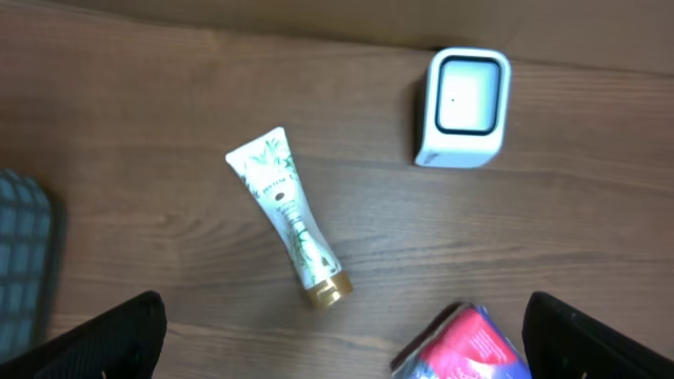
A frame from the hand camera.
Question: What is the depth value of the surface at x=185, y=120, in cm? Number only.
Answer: 43.5

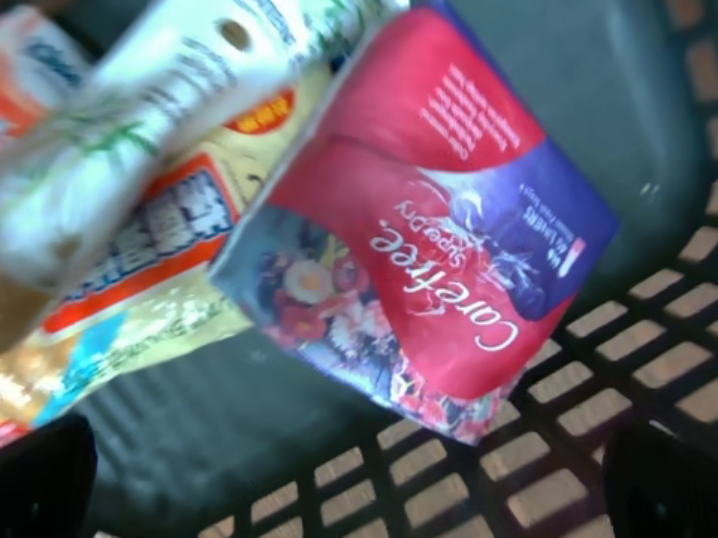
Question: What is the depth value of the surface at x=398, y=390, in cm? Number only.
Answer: 17.6

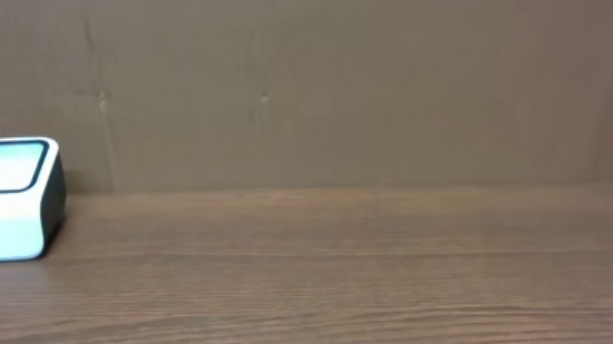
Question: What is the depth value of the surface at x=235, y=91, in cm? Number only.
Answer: 60.3

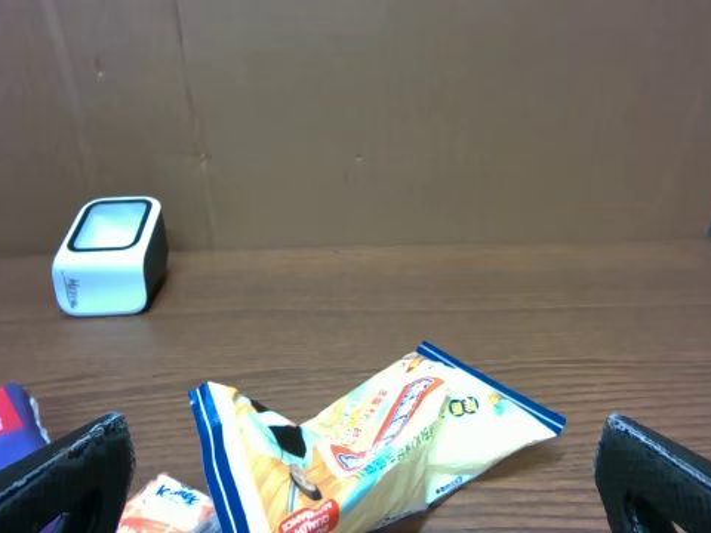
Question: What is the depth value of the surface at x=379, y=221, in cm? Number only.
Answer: 63.8

